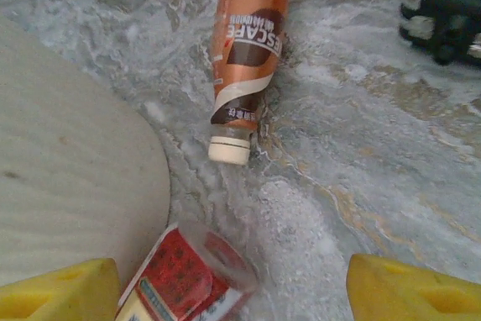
the orange-brown bottle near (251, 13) lateral side vs the fingertips: Right.
the white cap forward offset from fingertips along the gripper's axis: 154mm.
Cam view up-or-down from the gripper axis for the orange-brown bottle: Up.
